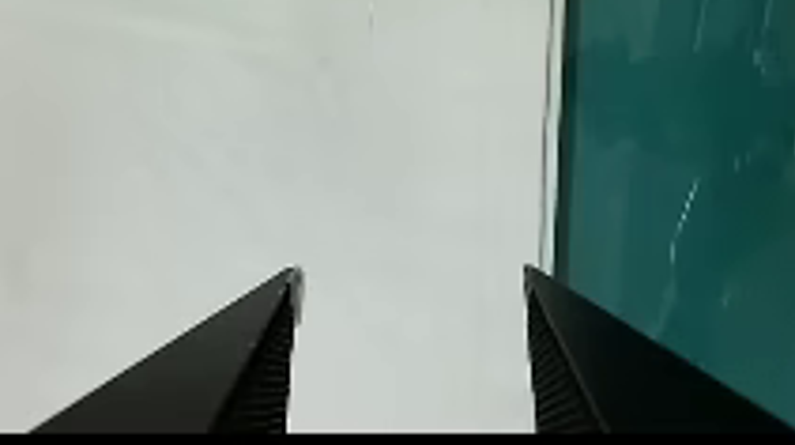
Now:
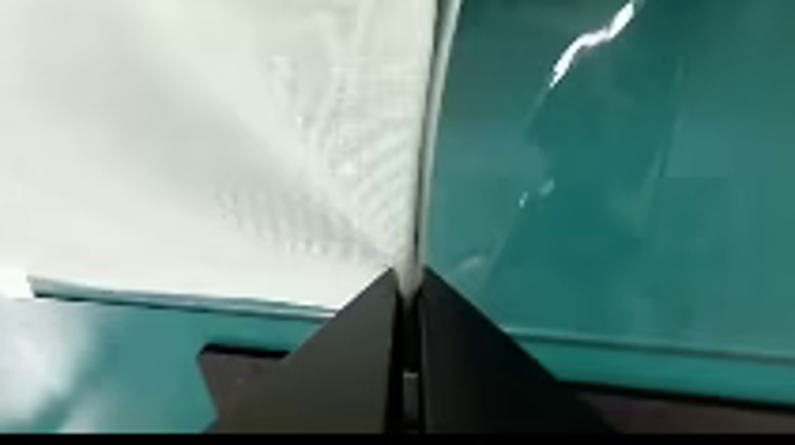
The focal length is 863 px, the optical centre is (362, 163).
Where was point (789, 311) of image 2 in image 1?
out of view
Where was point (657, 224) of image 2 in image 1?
out of view
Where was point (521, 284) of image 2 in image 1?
out of view
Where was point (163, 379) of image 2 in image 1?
out of view
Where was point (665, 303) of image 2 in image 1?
out of view
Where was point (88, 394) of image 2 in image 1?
out of view
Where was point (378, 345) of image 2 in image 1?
on the gripper
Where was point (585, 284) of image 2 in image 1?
out of view
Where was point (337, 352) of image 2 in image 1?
on the gripper
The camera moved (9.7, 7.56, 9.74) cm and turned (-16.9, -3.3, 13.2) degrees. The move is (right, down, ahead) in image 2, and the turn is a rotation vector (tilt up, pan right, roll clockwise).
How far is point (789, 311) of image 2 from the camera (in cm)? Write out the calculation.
In image 1: out of view, so can't triangulate
Depth by eye ≈ 26.3 cm
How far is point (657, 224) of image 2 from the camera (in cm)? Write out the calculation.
In image 1: out of view, so can't triangulate
Depth by eye ≈ 25.9 cm
